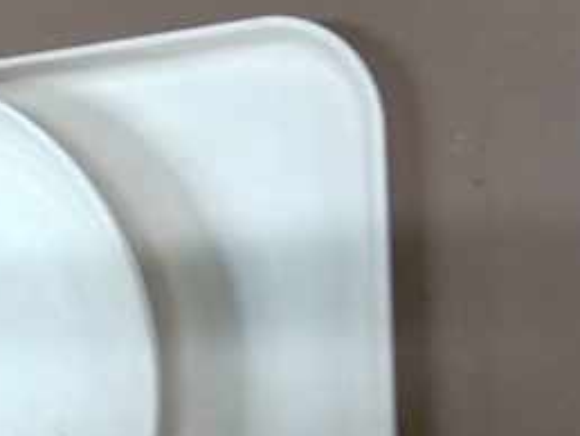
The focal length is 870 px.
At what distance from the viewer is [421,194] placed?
0.254m

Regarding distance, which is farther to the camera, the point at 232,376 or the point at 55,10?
the point at 55,10

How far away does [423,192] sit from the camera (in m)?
0.254

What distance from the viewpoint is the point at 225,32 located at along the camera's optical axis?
0.265 meters

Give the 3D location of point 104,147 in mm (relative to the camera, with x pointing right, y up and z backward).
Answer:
(-61, 23, -288)

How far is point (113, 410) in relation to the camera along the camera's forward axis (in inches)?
11.20

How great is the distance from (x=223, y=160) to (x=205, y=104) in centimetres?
1.8

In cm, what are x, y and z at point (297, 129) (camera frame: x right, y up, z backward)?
(0.2, 2.6, -26.3)

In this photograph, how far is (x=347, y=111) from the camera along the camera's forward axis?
0.844 feet

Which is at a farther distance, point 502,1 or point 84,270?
point 84,270

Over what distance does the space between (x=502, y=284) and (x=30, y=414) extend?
0.166 metres

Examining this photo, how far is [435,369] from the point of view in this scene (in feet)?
0.827

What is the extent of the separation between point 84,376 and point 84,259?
40mm

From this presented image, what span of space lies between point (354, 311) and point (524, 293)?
0.160ft

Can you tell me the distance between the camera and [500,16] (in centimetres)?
24.7

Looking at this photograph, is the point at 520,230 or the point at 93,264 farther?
the point at 93,264

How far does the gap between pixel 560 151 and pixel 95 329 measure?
0.156m

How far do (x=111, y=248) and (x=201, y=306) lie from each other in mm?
37

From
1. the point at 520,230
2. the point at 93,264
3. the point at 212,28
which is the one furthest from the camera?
the point at 93,264

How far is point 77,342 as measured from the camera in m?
0.290

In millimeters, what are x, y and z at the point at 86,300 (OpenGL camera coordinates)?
(-68, -28, -289)

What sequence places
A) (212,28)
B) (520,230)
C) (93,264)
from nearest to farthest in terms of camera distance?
(520,230) → (212,28) → (93,264)

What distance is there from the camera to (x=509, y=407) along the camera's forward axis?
24.4cm
